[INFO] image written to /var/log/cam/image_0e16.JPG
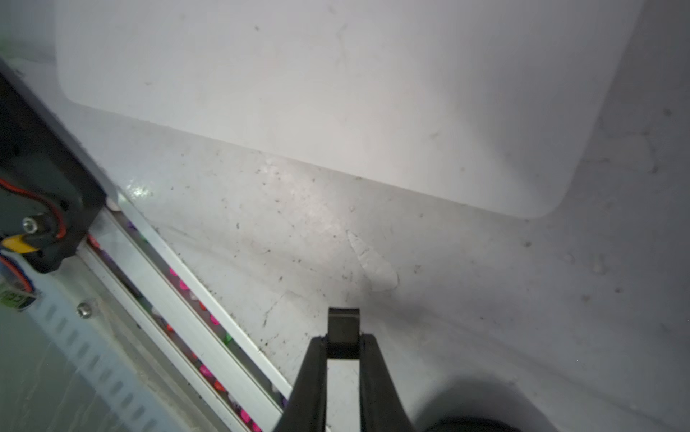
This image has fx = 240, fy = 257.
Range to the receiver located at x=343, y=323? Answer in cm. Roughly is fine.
9 cm
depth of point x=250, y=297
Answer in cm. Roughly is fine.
13 cm
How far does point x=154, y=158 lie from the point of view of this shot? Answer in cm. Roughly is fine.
12 cm
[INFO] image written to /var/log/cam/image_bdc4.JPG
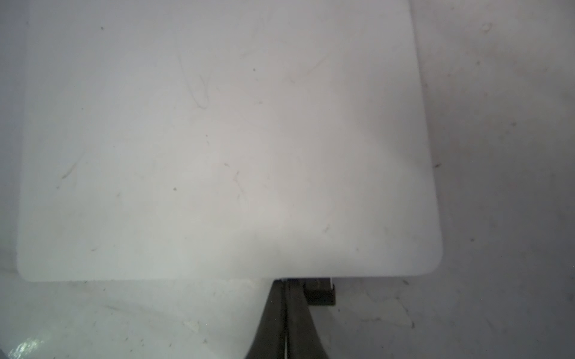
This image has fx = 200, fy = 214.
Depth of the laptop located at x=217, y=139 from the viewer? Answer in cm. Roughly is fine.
9 cm
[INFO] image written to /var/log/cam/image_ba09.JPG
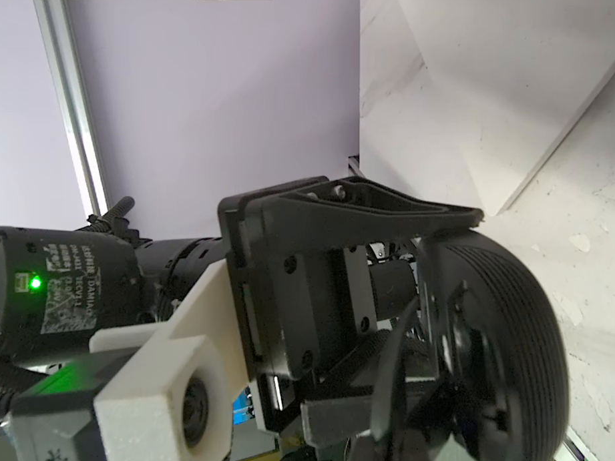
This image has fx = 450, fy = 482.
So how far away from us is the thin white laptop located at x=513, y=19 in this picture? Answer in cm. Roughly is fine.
28 cm
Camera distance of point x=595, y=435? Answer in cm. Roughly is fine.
27 cm
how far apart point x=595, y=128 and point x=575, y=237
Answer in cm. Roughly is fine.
7 cm
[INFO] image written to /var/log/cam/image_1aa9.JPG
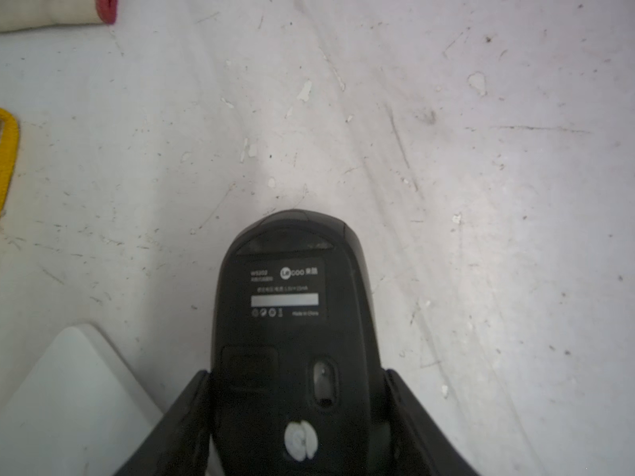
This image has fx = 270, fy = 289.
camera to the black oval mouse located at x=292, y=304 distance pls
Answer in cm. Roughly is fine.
8 cm
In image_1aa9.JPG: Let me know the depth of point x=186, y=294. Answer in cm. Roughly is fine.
13 cm
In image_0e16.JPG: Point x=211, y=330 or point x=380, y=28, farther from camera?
Point x=211, y=330
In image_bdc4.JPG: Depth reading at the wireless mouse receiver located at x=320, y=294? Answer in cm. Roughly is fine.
9 cm
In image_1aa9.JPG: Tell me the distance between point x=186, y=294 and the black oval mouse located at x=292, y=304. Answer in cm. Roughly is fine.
7 cm
